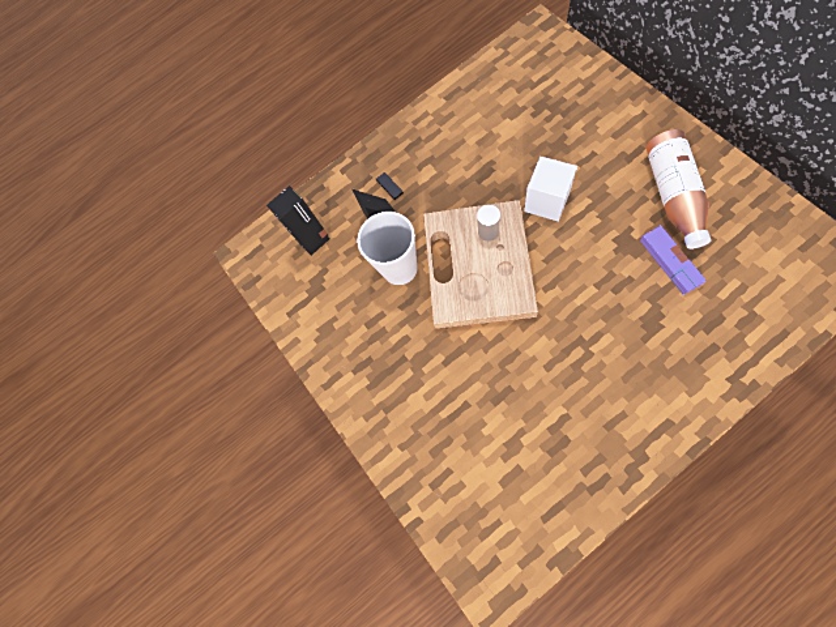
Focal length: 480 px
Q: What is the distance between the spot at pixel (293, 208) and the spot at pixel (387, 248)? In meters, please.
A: 0.150
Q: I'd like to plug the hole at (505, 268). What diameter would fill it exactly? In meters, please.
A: 0.023
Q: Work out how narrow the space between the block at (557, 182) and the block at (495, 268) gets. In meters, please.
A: 0.007
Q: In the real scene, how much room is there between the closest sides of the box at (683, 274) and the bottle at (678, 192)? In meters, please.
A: 0.007
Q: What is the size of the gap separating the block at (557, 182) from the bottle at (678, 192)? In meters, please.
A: 0.118
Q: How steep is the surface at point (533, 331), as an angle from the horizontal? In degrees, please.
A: 0
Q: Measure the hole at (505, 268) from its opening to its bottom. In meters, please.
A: 0.006
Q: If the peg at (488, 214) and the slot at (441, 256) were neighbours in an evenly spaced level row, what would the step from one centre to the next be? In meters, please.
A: 0.080
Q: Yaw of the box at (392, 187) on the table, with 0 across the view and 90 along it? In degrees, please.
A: 52
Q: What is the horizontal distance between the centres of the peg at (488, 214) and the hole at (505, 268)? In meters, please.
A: 0.065
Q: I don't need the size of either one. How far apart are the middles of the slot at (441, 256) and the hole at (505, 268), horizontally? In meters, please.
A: 0.095
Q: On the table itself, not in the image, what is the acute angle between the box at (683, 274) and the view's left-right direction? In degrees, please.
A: 62
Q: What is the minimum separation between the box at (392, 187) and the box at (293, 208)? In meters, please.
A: 0.120
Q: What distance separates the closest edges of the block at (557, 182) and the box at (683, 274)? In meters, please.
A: 0.118
